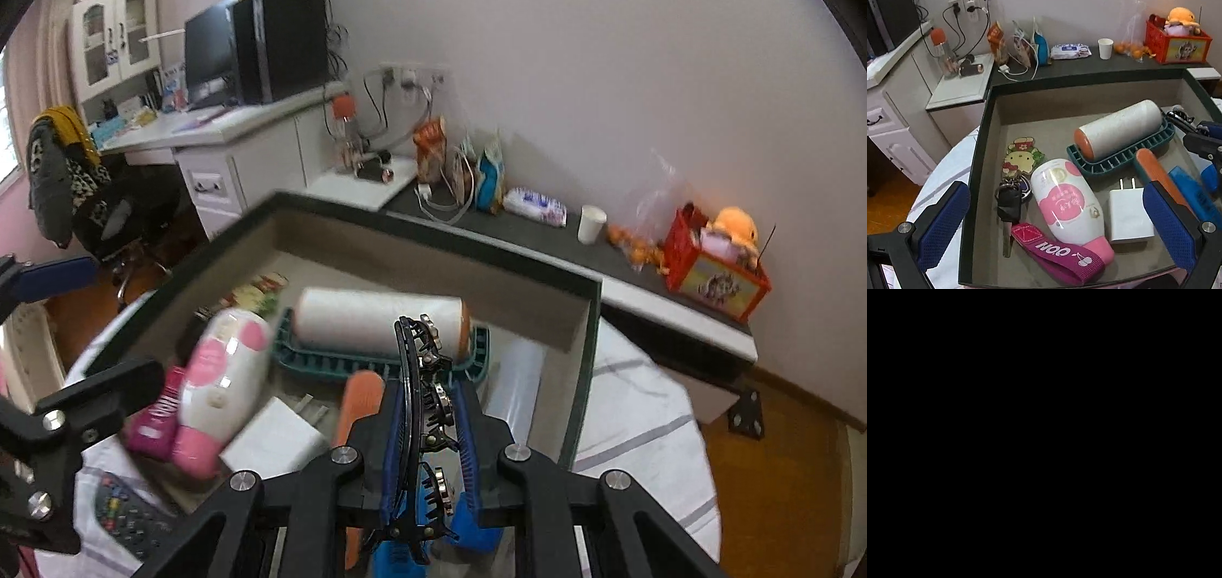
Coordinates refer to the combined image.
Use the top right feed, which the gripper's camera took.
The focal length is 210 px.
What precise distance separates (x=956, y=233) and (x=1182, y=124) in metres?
0.254

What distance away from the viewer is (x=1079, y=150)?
0.218 m

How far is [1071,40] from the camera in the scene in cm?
96.7

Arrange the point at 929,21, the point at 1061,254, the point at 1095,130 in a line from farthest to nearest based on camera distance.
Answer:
the point at 929,21 > the point at 1095,130 > the point at 1061,254

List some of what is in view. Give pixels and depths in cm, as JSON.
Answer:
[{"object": "white charger plug", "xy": [1129, 218], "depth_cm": 16.5}, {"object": "car key", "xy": [1009, 207], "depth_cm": 19.8}, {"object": "lint roller", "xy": [1119, 128], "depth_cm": 20.6}, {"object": "open box", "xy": [978, 156], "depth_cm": 19.8}, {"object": "white-and-pink bottle", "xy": [1066, 197], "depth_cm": 16.8}, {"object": "orange handle", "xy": [1158, 170], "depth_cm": 18.5}]

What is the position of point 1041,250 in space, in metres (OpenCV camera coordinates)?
(-0.003, 0.086, 0.155)

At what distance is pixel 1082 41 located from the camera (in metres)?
0.970

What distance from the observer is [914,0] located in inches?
28.69

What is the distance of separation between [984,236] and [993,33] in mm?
921

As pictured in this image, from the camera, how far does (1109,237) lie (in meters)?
0.166

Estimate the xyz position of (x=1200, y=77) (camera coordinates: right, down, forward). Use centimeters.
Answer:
(74.2, -29.7, 75.5)

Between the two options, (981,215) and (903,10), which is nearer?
(981,215)

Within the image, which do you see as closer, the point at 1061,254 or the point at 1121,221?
the point at 1061,254

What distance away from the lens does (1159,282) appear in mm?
132

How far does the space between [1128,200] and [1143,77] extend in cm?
16.9

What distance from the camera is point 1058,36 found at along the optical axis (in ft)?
3.136

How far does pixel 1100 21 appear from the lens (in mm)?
881

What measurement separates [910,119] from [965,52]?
49.0 cm
